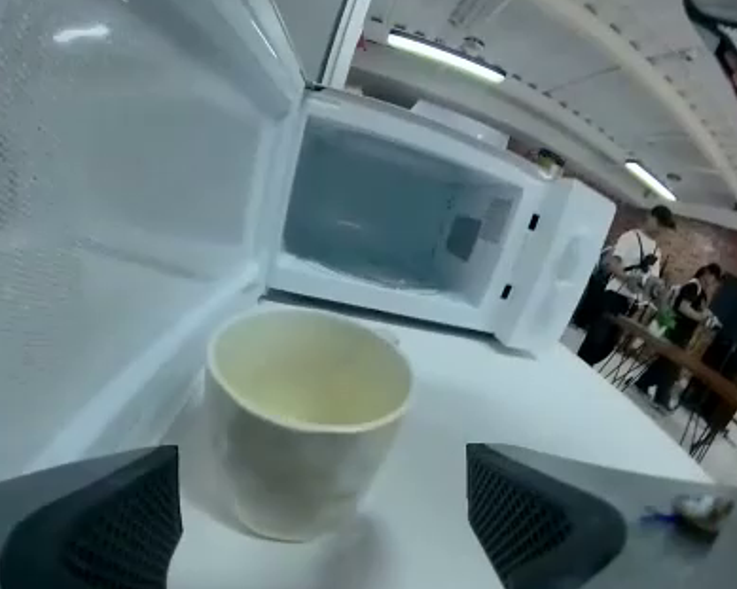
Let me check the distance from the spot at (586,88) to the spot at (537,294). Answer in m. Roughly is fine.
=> Somewhere around 3.83 m.
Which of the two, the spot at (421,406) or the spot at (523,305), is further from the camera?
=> The spot at (523,305).
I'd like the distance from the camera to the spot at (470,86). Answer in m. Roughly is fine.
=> It's about 3.22 m away.
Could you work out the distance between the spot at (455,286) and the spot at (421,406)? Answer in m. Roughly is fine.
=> Straight line: 0.26 m.
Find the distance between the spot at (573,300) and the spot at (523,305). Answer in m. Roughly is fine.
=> Looks like 0.08 m.
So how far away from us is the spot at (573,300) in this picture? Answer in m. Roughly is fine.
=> The spot at (573,300) sits about 0.36 m away.
